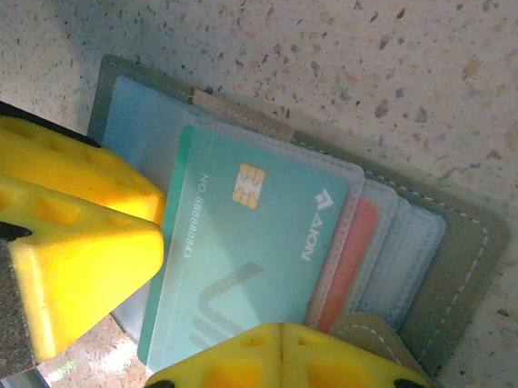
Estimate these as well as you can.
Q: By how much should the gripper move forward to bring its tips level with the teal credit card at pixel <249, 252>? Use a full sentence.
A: In the gripper's forward direction, the gap from the tips to the teal credit card at pixel <249, 252> measures 0.5 in.
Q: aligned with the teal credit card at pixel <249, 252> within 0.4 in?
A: nope
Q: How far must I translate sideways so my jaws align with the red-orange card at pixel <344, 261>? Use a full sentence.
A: Measured sideways from the fingers, the position of the red-orange card at pixel <344, 261> is 0.6 in right.
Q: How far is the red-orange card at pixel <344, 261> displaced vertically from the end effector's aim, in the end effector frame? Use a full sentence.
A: In the eye-in-hand camera, the up/down gap between the gripper's aim and the red-orange card at pixel <344, 261> is 0.9 in up.
